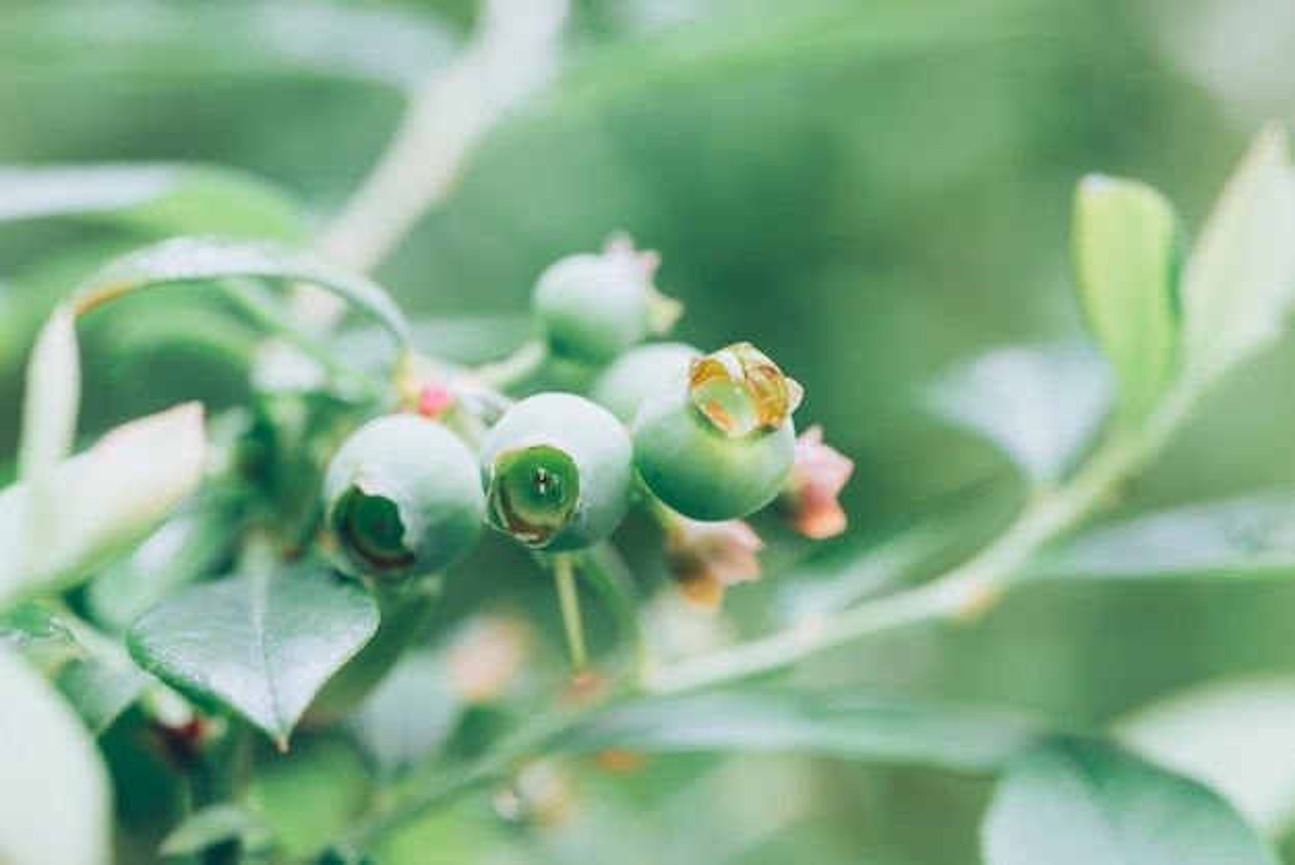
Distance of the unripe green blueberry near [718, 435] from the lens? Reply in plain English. Around 12.5 centimeters.
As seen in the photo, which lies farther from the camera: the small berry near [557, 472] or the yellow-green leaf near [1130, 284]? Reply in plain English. The yellow-green leaf is farther.
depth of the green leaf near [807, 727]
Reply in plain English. It's roughly 17.1 centimeters from the lens.
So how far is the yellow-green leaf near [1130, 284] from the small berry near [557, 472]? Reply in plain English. About 6.1 centimeters.
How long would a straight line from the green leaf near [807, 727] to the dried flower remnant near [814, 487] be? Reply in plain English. About 3.6 centimeters.
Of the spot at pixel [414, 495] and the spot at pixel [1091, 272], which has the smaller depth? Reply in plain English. Pretty sure it's the spot at pixel [414, 495].
